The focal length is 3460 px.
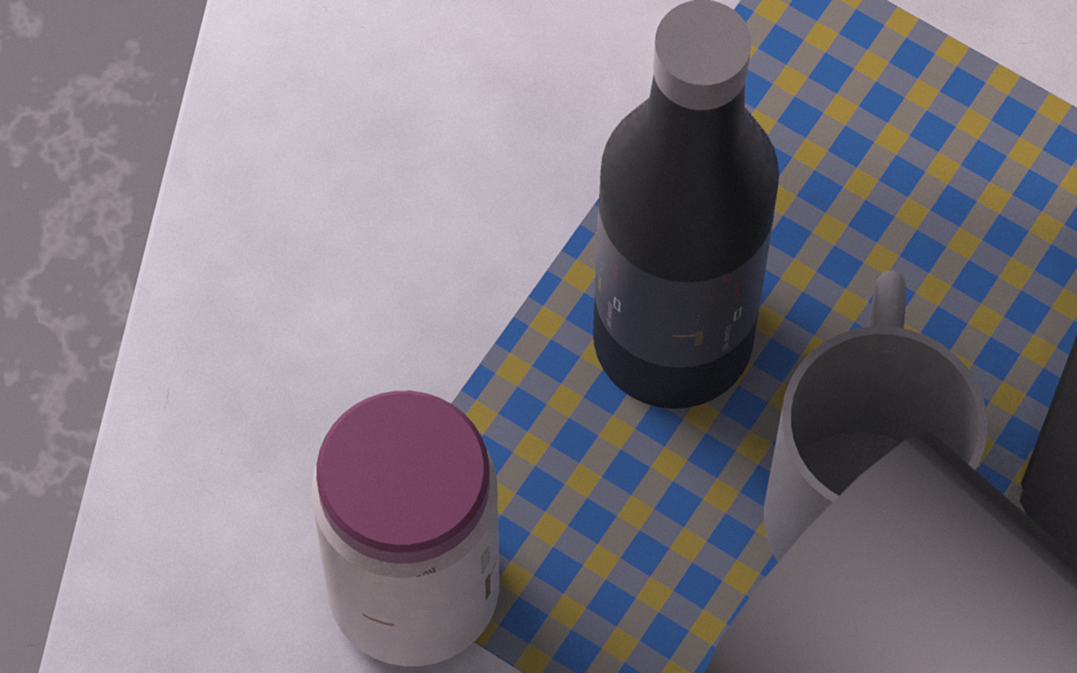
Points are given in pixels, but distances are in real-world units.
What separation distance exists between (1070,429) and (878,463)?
535mm

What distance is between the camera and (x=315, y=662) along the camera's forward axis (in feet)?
4.055

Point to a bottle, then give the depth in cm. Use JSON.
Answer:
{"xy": [685, 219], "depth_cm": 113.6}

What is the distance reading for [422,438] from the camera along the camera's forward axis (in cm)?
113.8

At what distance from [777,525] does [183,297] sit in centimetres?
24.1

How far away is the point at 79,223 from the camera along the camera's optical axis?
2122 mm

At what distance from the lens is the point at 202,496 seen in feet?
4.136

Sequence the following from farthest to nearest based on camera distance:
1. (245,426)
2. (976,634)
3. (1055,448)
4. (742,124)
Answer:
(245,426), (1055,448), (742,124), (976,634)

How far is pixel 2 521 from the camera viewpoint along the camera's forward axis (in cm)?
204.5

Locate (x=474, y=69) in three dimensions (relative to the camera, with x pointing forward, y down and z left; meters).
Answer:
(1.329, -0.103, 0.025)

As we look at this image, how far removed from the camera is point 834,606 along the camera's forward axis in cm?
63.8

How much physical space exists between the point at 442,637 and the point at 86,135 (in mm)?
998

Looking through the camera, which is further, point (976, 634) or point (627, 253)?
point (627, 253)

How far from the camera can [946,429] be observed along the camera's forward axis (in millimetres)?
1223

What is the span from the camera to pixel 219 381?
1278 mm

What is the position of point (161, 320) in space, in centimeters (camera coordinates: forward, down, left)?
(128.8, -0.6, 14.1)

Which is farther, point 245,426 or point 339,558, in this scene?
point 245,426

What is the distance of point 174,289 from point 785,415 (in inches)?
10.04
